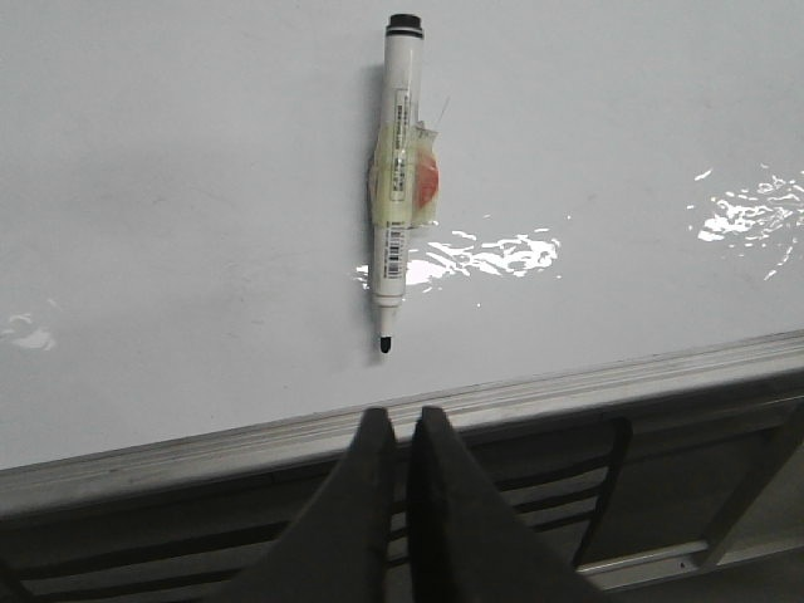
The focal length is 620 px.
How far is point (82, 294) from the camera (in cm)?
26.2
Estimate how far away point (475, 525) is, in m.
0.08
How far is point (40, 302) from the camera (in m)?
0.26
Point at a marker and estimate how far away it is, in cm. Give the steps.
Pixel: (395, 156)
Edges: (376, 182), (415, 184)
Size in pixels = √((415 − 376)² + (184 − 182)²) = 39 px
True size ≈ 1.6 cm
Depth = focal length × true size ÷ size in pixels = 620 × 1.6 ÷ 39 = 25.4 cm
